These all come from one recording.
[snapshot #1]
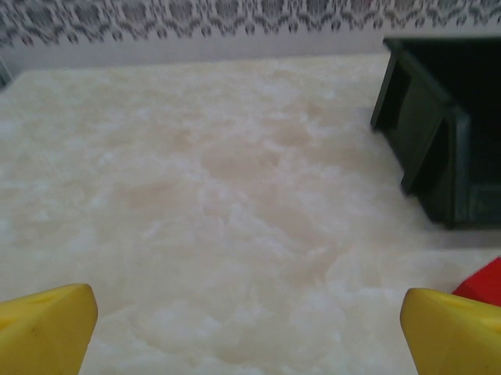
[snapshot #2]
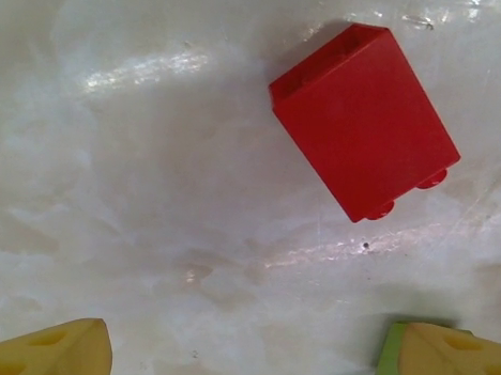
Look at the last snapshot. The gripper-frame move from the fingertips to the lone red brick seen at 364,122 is 2.6 centimeters to the right, 4.2 centimeters up and 2.9 centimeters forward.
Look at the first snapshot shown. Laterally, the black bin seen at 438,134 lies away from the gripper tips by 12.1 centimeters to the right.
